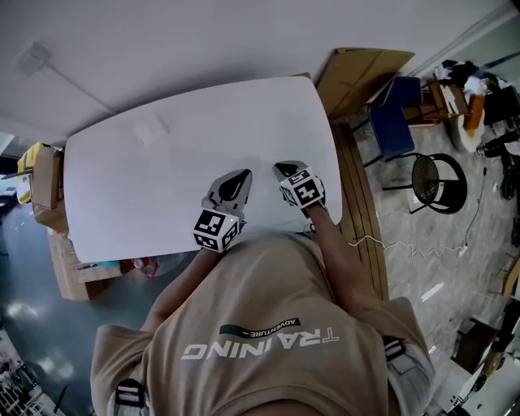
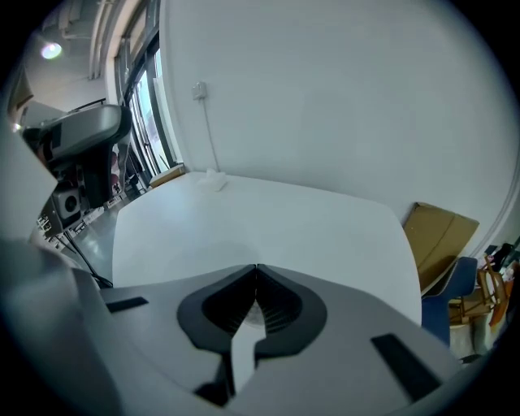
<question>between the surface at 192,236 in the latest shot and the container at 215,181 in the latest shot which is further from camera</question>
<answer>the container at 215,181 in the latest shot</answer>
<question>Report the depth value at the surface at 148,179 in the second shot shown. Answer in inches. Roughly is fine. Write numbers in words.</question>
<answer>eighty inches</answer>
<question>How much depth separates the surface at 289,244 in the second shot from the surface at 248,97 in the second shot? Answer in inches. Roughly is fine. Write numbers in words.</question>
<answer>eight inches</answer>
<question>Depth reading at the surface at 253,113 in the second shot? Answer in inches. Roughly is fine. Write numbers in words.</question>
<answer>eighteen inches</answer>
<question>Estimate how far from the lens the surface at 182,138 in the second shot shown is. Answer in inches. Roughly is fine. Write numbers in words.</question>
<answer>twenty-nine inches</answer>
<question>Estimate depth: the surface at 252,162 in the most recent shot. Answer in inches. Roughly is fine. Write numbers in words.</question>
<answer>twenty-four inches</answer>
